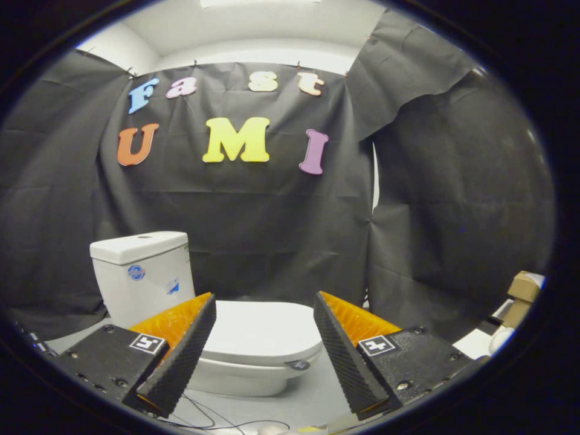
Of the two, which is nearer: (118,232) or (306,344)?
(306,344)

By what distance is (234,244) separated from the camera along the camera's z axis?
1.137 metres

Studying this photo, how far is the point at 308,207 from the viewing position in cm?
119.2

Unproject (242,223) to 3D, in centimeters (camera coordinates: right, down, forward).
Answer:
(-28.0, 4.3, 113.0)

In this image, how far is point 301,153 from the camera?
1.127 m

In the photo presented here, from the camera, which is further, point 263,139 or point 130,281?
point 263,139

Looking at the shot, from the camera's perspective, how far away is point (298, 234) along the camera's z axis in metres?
1.198

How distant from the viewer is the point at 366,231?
1.142 m

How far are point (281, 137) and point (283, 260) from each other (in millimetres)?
879

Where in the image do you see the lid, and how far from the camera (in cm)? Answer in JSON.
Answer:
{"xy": [260, 331], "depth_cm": 46.5}

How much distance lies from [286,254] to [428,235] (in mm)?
831

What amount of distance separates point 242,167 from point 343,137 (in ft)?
2.266

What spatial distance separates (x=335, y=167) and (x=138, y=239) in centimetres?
112.1

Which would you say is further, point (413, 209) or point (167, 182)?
point (167, 182)

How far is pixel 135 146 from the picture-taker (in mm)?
893

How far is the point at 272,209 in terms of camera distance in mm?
1152

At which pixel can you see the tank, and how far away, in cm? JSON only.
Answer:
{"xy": [141, 272], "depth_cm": 34.9}

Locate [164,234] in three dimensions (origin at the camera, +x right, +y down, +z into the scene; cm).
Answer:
(-43.4, 6.8, 57.1)

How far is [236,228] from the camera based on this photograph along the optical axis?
1.127 metres
